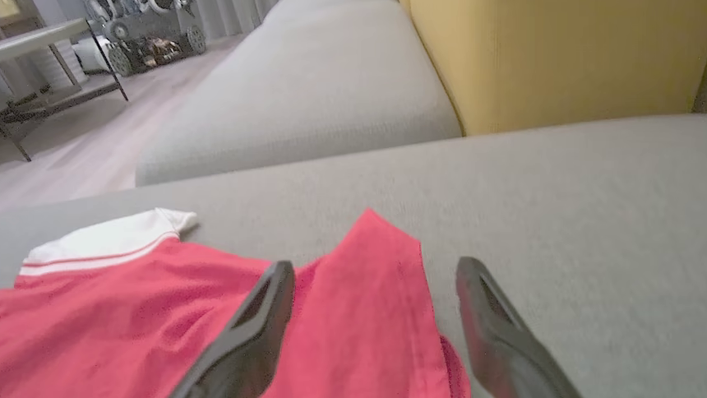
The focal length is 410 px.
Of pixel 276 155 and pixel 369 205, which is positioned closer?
pixel 369 205

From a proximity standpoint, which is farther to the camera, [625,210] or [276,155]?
[276,155]

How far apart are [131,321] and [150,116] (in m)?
2.146

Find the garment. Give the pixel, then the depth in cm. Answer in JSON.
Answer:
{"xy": [353, 338], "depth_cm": 21.5}

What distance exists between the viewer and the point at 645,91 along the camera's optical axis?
539 mm

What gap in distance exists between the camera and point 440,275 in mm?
272

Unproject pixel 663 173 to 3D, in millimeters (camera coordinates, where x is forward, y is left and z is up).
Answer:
(331, -262, 22)

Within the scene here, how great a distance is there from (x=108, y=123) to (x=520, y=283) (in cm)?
243.4

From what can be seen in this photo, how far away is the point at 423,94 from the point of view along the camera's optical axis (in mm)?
697

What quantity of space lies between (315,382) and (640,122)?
44.7cm

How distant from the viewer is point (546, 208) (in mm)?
315

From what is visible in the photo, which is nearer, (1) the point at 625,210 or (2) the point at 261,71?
(1) the point at 625,210

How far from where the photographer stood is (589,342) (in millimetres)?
213

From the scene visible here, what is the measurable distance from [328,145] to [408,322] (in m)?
0.467

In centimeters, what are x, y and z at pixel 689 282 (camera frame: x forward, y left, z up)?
(23.3, -20.7, -5.1)

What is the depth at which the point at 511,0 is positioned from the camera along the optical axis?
50.3 centimetres

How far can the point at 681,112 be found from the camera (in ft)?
1.826

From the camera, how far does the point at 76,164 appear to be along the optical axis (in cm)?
177.3
